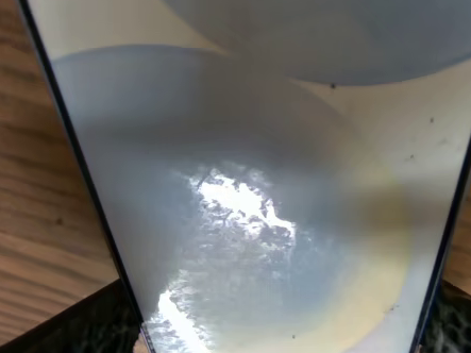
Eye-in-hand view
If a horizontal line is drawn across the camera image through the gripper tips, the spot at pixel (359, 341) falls below it.
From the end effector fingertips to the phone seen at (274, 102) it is 2.2 inches.
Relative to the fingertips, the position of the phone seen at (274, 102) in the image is higher.
